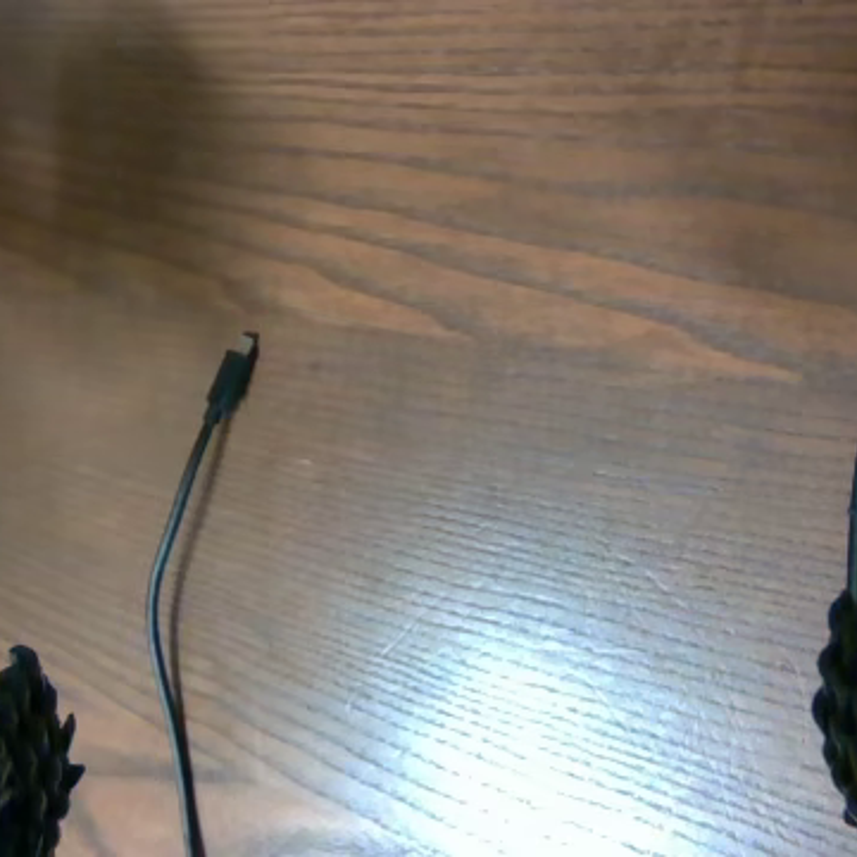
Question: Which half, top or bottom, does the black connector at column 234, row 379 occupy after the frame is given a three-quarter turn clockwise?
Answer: Bottom

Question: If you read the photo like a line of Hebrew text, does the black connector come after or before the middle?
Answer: After

